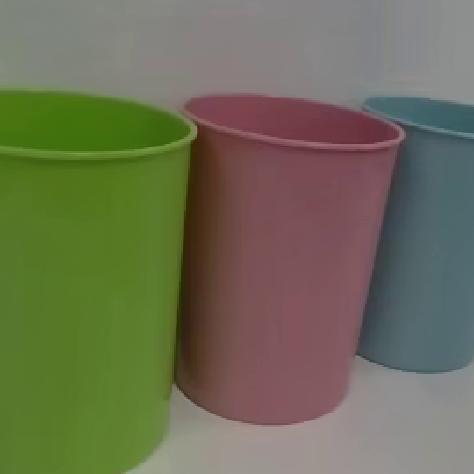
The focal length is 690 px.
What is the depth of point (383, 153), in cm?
47.5
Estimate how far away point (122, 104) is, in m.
0.488
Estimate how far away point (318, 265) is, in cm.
48.5
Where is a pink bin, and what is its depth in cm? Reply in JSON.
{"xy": [280, 227], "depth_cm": 46.6}
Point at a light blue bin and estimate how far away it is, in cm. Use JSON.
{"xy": [455, 195], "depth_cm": 57.0}
